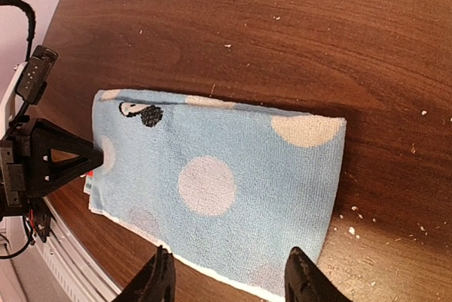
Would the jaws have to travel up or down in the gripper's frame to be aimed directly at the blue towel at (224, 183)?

Down.

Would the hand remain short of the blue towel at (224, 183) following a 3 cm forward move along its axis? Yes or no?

Yes.

